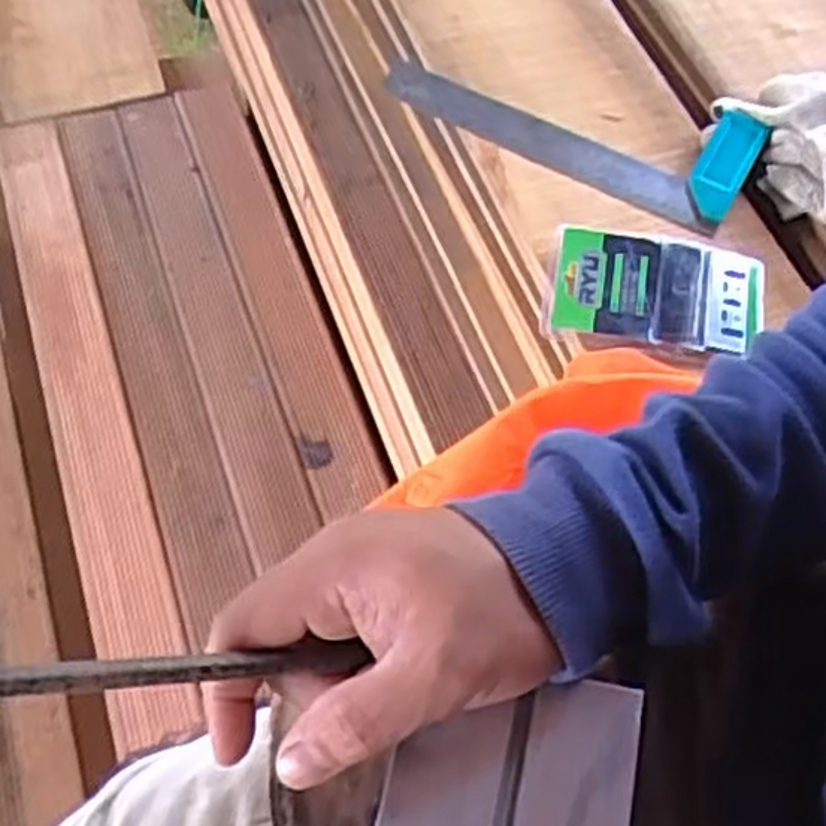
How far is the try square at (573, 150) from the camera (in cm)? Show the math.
Endpoints: (392, 65), (732, 209)
Actual size ≈ 29.3 cm
Apparent size = √((732 - 392)² + (209 - 65)²) = 369 px
Focal length ≈ 1020 px
Distance = focal length · actual size / apparent size = 1020 · 29.3 / 369 = 81.0 cm
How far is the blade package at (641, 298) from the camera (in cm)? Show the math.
Endpoints: (552, 276), (763, 308)
Actual size ≈ 15.1 cm
Apparent size = √((763 - 552)² + (308 - 276)²) = 213 px
Distance = focal length · actual size / apparent size = 1020 · 15.1 / 213 = 72.3 cm
